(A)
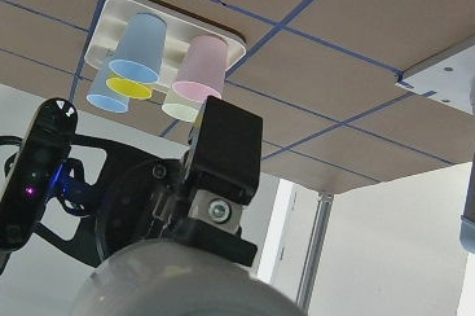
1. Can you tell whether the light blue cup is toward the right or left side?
Left
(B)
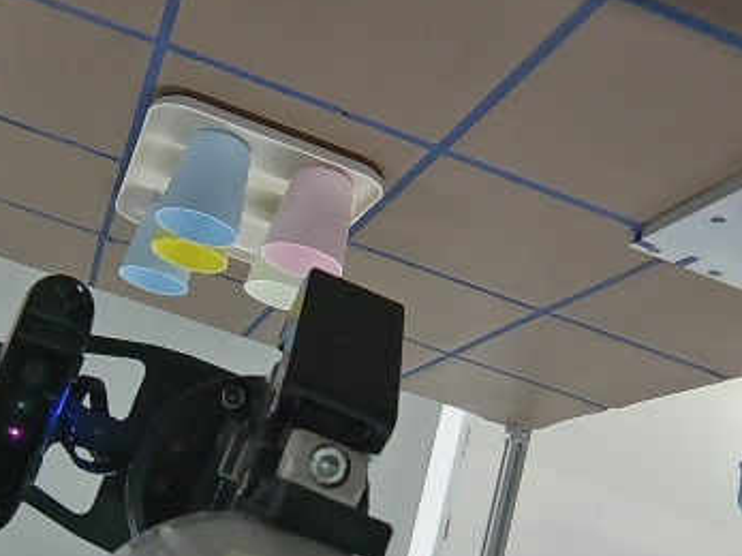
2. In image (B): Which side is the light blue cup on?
Left
